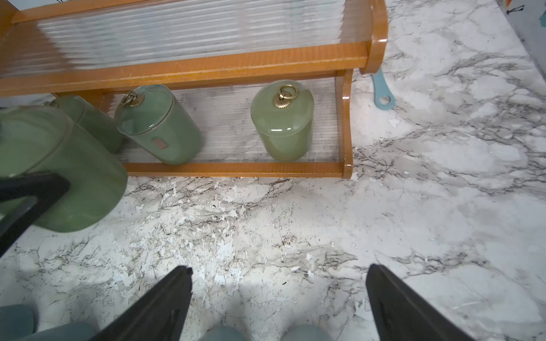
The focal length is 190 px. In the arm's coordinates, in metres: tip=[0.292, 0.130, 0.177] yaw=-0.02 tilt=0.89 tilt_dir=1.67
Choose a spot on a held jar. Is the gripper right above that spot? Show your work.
Held jar: pixel (89, 117)
Spot straight below the gripper: (294, 267)
Error right in the picture ≈ -0.293 m
Error up in the picture ≈ 0.185 m
Picture right, in the arm's axes = (cos(yaw), sin(yaw)) = (cos(-0.02), sin(-0.02)) = (1.000, -0.020)
Picture up, in the arm's axes = (-sin(yaw), cos(yaw)) = (0.020, 1.000)
Move = error right * picture right + error up * picture up = -0.293 * (1.000, -0.020) + 0.185 * (0.020, 1.000) = (-0.289, 0.191) m
New position = tip + move = (0.292, 0.130) + (-0.289, 0.191) = (0.003, 0.321) m
Length of the move = sqrt((-0.289)^2 + 0.191^2) = 0.346 m
Lined up (within 0.02 m)? 0.346 >= 0.02, so no
